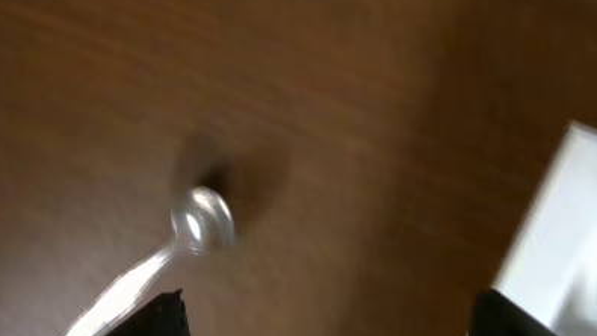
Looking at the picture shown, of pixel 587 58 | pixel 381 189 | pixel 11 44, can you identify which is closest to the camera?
pixel 587 58

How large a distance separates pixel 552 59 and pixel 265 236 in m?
0.12

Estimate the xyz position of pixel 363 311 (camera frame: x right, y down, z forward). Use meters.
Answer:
(0.026, 0.057, 0.198)

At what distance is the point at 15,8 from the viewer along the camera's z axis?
20.2 centimetres

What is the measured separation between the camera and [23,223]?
0.23 m

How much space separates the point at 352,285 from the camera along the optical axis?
0.644ft

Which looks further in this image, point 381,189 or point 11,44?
point 11,44

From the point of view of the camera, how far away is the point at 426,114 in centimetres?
17.2

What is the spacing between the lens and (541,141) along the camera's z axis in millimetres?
165

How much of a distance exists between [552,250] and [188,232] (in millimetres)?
139

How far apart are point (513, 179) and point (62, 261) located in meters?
0.19

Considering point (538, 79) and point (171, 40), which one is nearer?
point (538, 79)

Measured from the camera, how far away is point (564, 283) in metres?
0.13

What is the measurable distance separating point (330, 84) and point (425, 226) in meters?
0.06

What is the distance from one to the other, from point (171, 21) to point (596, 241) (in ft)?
0.52

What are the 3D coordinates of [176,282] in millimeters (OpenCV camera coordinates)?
(-52, 49, 216)

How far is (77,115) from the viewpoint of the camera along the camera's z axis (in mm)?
208

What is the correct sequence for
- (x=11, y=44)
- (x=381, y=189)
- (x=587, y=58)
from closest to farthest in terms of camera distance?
(x=587, y=58), (x=381, y=189), (x=11, y=44)

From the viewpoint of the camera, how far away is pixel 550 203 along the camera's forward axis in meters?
0.12

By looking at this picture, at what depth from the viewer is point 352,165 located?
0.604 ft

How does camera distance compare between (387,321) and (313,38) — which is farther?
(387,321)

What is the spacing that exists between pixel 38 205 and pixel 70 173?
0.02m

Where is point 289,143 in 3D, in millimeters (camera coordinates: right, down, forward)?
(-3, -10, 188)
